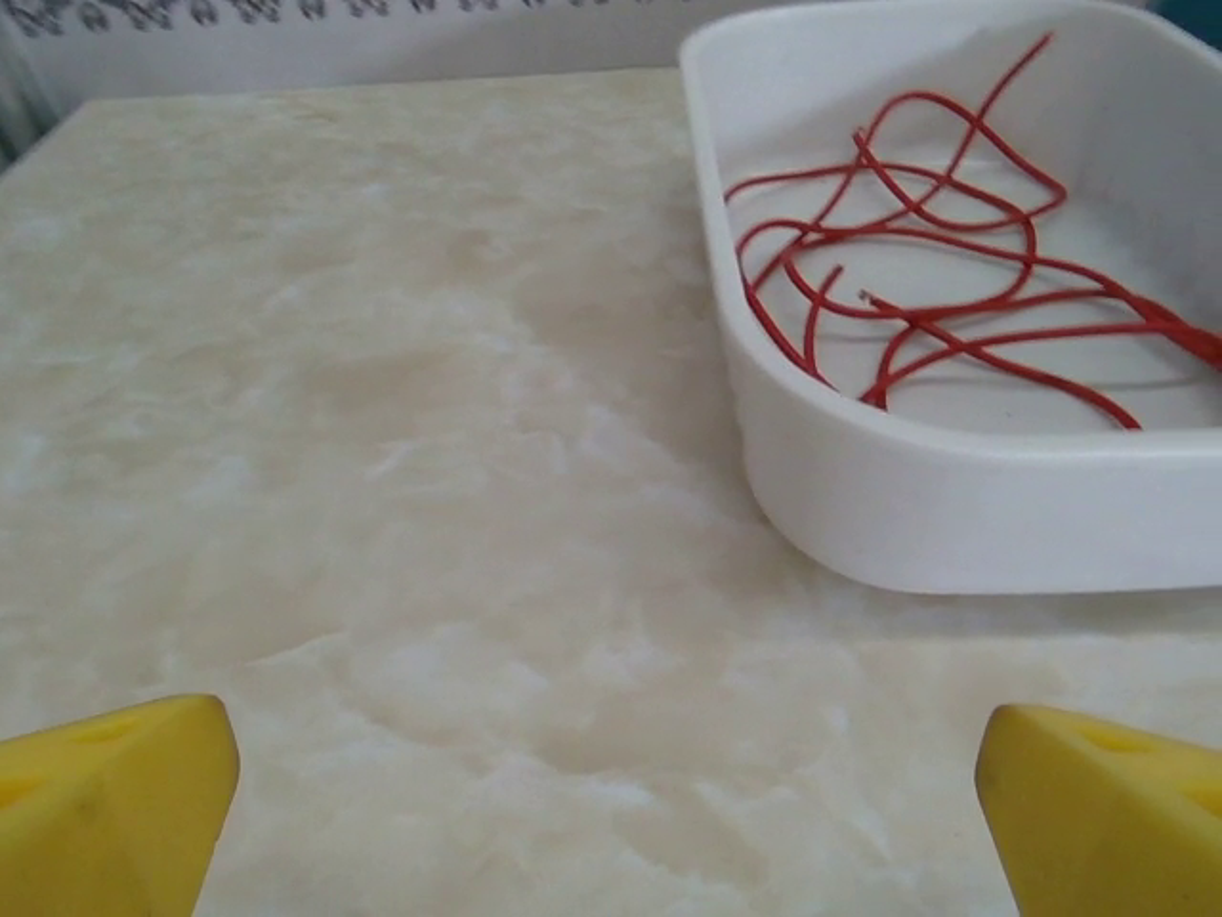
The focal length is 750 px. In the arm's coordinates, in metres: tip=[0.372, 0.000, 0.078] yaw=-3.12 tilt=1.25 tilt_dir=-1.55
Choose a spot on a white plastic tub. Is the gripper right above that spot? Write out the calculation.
White plastic tub: pixel (990, 486)
Spot straight below the gripper: (607, 900)
Error right in the image ≈ 0.069 m
Error up in the image ≈ 0.051 m
Image right, in the arm's axes = (cos(yaw), sin(yaw)) = (cos(-3.12), sin(-3.12)) = (-1.000, -0.022)
Image up, in the arm's axes = (-sin(yaw), cos(yaw)) = (0.022, -1.000)
Move = error right × image right + error up × image up = 0.069 × (-1.000, -0.022) + 0.051 × (0.022, -1.000) = (-0.068, -0.053) m
Goal = tip + move = (0.372, 0.000) + (-0.068, -0.053) = (0.304, -0.053) m
Distance to move = √((-0.068)² + (-0.053)²) = 0.086 m
Lined up (within 0.02 m)? 0.086 ≥ 0.02, so no
